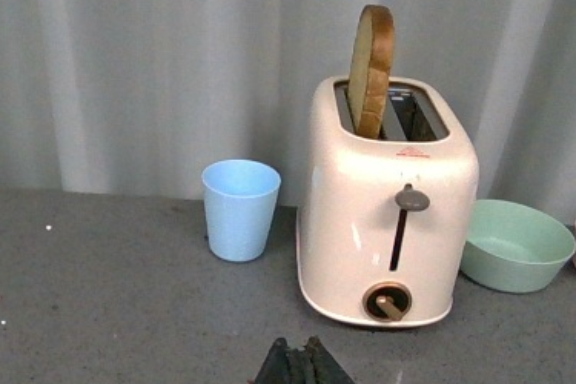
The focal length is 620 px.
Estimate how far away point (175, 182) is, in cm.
73.9
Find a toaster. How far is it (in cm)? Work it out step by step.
Pixel: (384, 211)
Edges: (305, 192), (471, 213)
Apparent size = √((471 − 305)² + (213 − 192)²) = 167 px
Real size ≈ 13.3 cm
Depth = focal length × real size ÷ apparent size = 620 × 13.3 ÷ 167 = 49.4 cm
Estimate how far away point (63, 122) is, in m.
0.687
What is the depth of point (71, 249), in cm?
63.1
